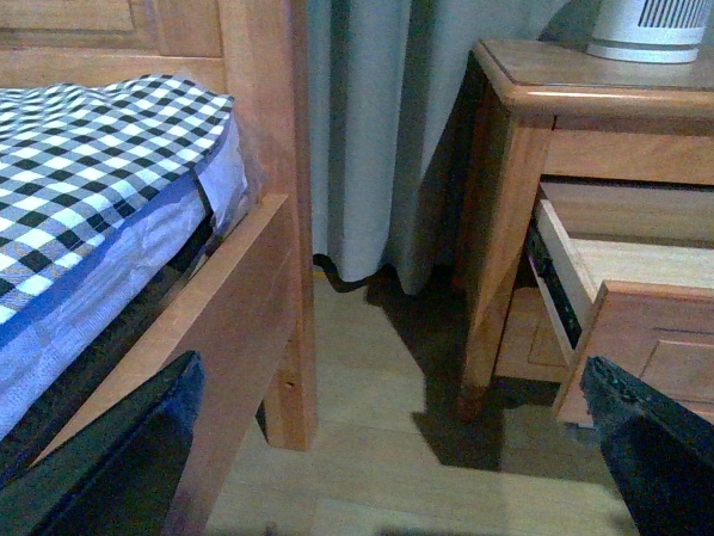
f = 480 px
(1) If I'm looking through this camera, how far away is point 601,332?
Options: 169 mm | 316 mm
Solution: 316 mm
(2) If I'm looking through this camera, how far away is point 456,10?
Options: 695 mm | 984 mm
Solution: 695 mm
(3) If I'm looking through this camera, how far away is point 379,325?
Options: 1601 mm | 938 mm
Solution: 938 mm
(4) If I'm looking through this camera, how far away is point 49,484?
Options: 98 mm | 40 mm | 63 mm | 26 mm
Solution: 63 mm
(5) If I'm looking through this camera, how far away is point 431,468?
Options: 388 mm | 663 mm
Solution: 663 mm
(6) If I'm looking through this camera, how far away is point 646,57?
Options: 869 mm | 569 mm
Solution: 569 mm
